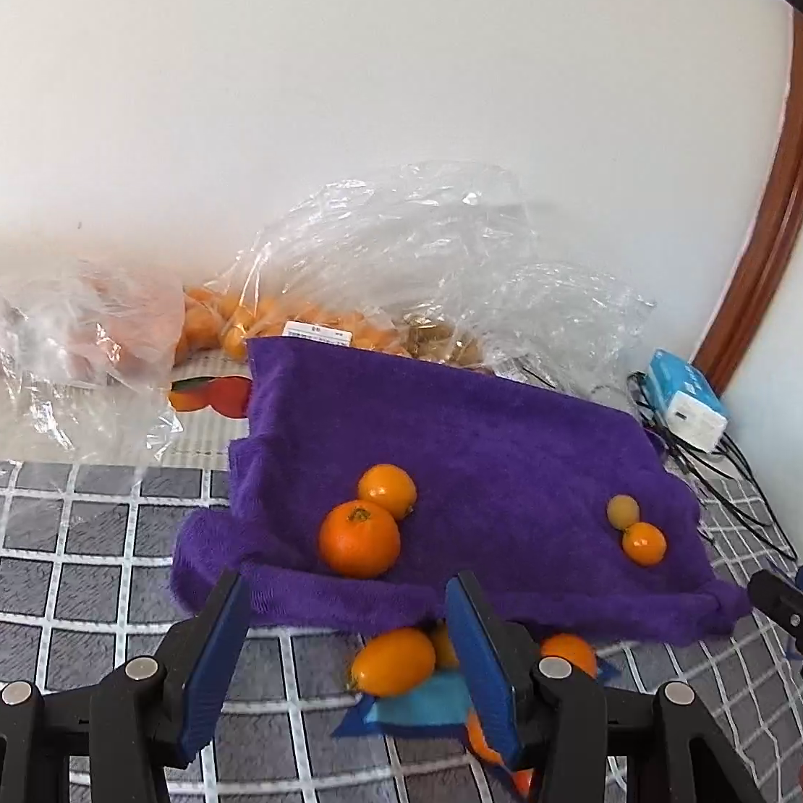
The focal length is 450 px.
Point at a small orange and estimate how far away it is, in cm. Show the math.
Location: (385, 483)
Edges: (364, 473), (414, 503)
Size in pixels = √((414 − 364)² + (503 − 473)²) = 58 px
Real size ≈ 3.3 cm
Depth = focal length × real size / size in pixels = 450 × 3.3 / 58 = 25.6 cm
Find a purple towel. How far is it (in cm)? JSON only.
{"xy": [518, 470], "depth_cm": 32.3}
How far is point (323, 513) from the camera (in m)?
0.258
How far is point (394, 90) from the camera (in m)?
0.295
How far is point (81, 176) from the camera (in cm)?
29.9
